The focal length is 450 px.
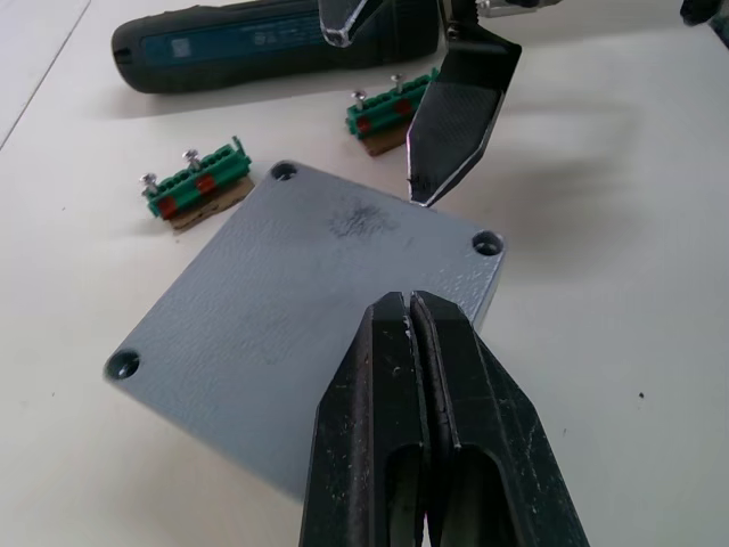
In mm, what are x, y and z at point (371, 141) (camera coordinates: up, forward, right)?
(61, 211, 4)

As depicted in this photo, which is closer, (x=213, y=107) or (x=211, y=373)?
(x=211, y=373)

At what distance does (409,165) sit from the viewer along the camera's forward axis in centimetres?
15.7

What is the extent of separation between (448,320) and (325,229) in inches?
2.13

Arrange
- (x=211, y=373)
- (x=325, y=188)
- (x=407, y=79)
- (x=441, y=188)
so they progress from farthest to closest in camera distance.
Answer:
(x=407, y=79) > (x=441, y=188) > (x=325, y=188) > (x=211, y=373)

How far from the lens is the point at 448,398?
63mm

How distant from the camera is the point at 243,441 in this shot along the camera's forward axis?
0.10 metres

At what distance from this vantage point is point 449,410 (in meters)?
0.06

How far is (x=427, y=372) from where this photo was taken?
0.07 m

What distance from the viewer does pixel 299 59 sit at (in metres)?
0.23

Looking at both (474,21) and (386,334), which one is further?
(474,21)

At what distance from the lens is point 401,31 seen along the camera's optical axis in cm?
22.6

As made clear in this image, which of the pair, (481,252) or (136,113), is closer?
(481,252)

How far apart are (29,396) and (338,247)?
134 mm

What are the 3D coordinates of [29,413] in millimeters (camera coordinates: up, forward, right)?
(-51, 159, -120)

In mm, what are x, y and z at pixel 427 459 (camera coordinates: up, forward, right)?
(-26, 61, 9)

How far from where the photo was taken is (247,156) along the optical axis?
0.21m

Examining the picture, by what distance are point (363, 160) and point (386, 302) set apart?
0.426 ft

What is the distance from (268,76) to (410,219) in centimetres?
16.2

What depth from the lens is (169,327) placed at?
11.0 cm

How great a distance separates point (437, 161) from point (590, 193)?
0.261 feet

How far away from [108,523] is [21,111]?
9.53 inches

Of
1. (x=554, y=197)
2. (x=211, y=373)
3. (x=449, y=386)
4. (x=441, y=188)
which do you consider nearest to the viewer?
(x=449, y=386)
